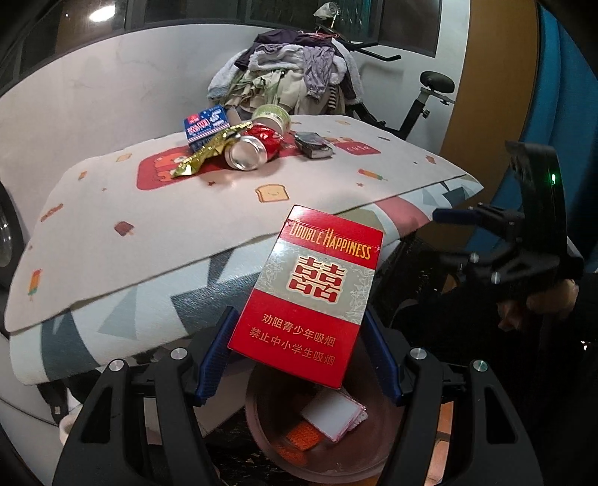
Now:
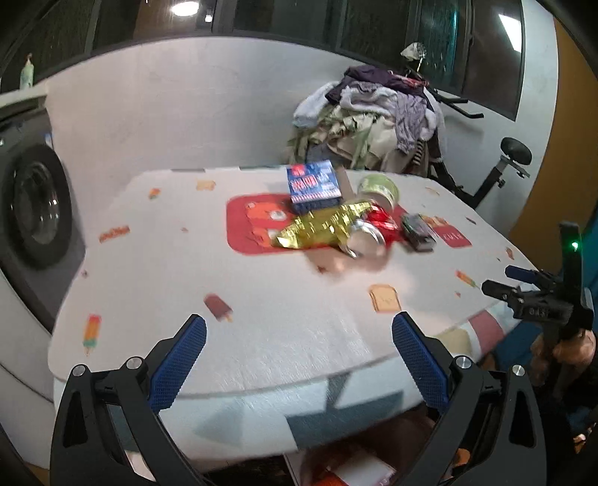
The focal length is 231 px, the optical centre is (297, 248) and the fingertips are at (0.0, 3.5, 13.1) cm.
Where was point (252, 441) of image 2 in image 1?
[144, 328]
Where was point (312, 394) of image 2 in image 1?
[196, 272]
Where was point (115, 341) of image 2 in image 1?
[51, 281]
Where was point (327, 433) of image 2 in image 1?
[211, 309]
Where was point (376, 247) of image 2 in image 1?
[258, 155]
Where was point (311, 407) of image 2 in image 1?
[194, 284]
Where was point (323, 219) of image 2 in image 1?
[210, 144]
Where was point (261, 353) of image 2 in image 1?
[155, 251]
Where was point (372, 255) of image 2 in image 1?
[257, 163]
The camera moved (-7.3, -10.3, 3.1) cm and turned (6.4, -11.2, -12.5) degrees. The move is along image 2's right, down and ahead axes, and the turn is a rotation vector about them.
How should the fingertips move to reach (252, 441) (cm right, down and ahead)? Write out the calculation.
Same point in image 1: (144, 328)
Lens distortion: too large to triangulate
Estimated depth ≈ 14.1 cm
Right of the camera ≈ -3.8 cm
Down from the camera ≈ 16.3 cm
From the fingertips = (right, down, depth) − fingertips = (-3.8, 16.3, 14.1) − (0.0, 3.5, 13.1) = (-3.8, 12.8, 1.0) cm
Would the fingertips close on that exact spot? no
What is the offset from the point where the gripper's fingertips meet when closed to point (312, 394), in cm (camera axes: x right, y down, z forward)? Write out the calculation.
Same point in image 1: (196, 272)
Lens distortion: too large to triangulate
Estimated depth ≈ 17.9 cm
Right of the camera ≈ 1.4 cm
Down from the camera ≈ 13.2 cm
From the fingertips = (right, down, depth) − fingertips = (1.4, 13.2, 17.9) − (0.0, 3.5, 13.1) = (1.4, 9.7, 4.8) cm
Would the fingertips close on that exact spot? no
